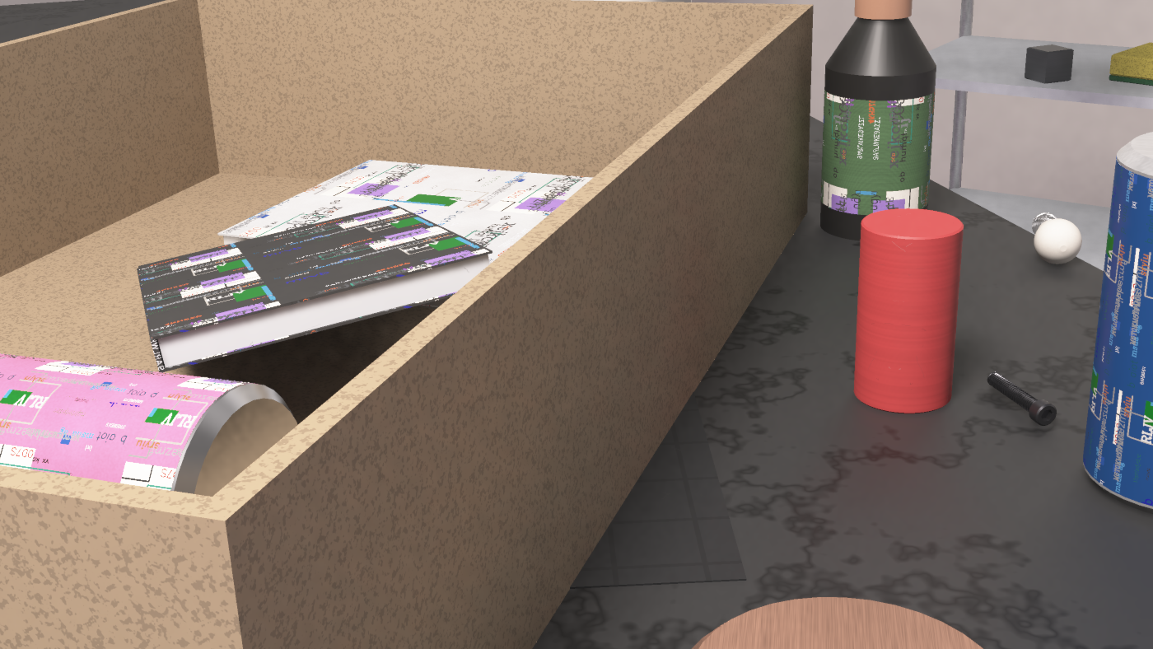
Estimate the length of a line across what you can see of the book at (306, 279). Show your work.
Actual size ≈ 12.8 cm
Edges: (147, 320), (468, 239)
Size in pixels = √((468 − 147)² + (320 − 239)²) = 331 px
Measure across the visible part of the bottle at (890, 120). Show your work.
Actual size ≈ 5.7 cm
Edges: (824, 117), (932, 122)
Size in pixels = √((932 − 824)² + (122 − 117)²) = 108 px
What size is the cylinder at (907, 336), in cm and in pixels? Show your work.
Actual size ≈ 8.2 cm
Edges: (904, 413), (913, 208)
Size in pixels = √((913 − 904)² + (413 − 208)²) = 205 px
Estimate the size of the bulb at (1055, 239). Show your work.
Actual size ≈ 2.4 cm
Edges: (1033, 231), (1079, 249)
Size in pixels = √((1079 − 1033)² + (249 − 231)²) = 49 px
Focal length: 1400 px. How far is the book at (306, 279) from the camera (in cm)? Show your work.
Distance = focal length × actual size ÷ size in pixels = 1400 × 12.8 ÷ 331 = 54.1 cm
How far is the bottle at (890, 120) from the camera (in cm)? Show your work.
Distance = focal length × actual size ÷ size in pixels = 1400 × 5.7 ÷ 108 = 73.9 cm
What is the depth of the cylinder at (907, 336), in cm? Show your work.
Distance = focal length × actual size ÷ size in pixels = 1400 × 8.2 ÷ 205 = 56.0 cm
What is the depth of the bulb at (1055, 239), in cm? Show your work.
Distance = focal length × actual size ÷ size in pixels = 1400 × 2.4 ÷ 49 = 68.6 cm
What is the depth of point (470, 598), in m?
0.367
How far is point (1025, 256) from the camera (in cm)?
73.4
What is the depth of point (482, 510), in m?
0.369
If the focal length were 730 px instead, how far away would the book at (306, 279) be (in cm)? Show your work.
Distance = focal length × actual size ÷ size in pixels = 730 × 12.8 ÷ 331 = 28.2 cm
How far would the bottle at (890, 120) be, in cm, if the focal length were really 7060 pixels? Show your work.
Distance = focal length × actual size ÷ size in pixels = 7060 × 5.7 ÷ 108 = 372.6 cm
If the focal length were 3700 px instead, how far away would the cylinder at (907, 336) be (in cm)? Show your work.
Distance = focal length × actual size ÷ size in pixels = 3700 × 8.2 ÷ 205 = 148.0 cm
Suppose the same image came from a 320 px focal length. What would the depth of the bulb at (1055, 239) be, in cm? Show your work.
Distance = focal length × actual size ÷ size in pixels = 320 × 2.4 ÷ 49 = 15.7 cm
